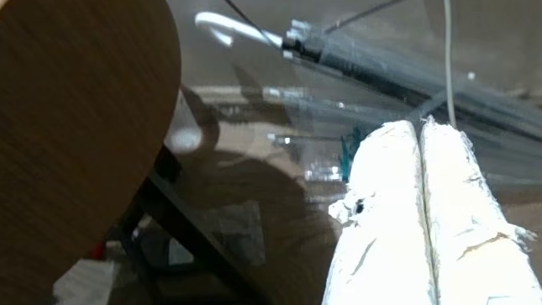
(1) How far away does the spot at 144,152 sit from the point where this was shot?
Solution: 14.9 in
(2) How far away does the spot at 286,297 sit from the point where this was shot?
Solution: 29.8 in
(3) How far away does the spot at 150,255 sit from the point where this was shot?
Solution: 32.2 in
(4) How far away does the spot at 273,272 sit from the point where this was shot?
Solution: 30.7 in
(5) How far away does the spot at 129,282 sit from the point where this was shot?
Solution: 32.4 in
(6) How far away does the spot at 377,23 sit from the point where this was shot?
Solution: 27.8 in
